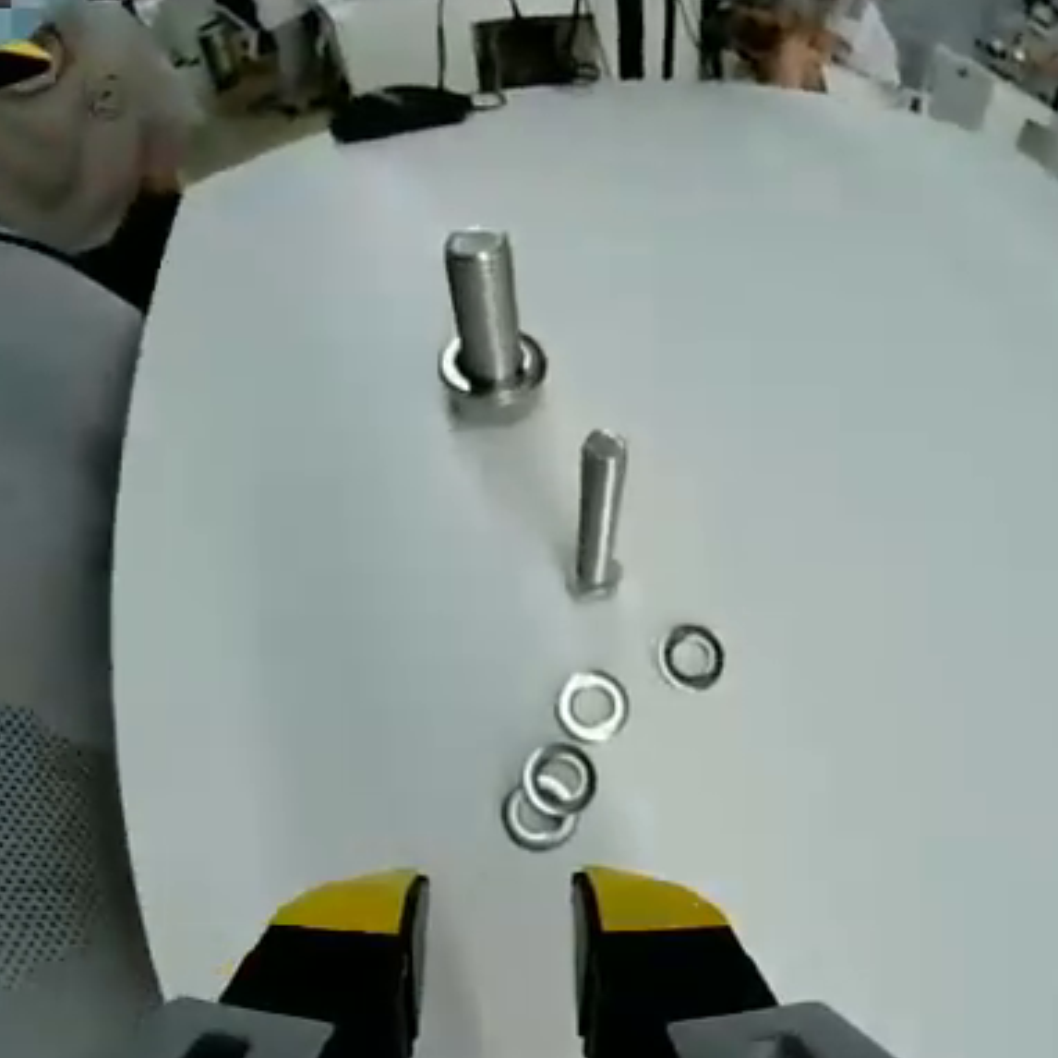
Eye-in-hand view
* **sensor-to-small washer at (588, 682) distance:** 6 inches
